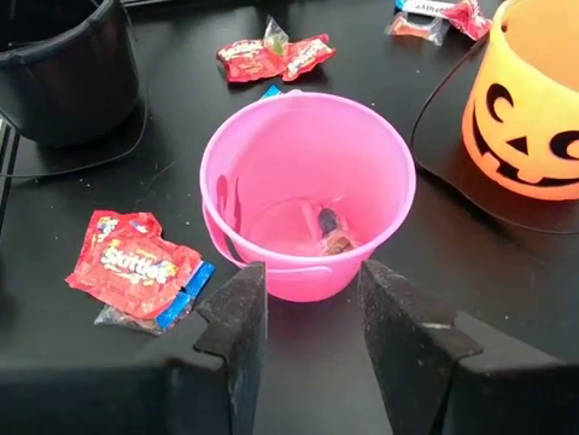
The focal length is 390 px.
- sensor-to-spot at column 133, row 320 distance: 31.6 cm
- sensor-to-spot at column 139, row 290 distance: 31.1 cm
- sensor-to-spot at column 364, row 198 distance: 33.8 cm
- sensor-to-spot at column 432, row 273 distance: 35.0 cm
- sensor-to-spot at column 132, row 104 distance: 41.9 cm
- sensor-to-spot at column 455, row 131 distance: 44.0 cm
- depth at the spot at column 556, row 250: 36.2 cm
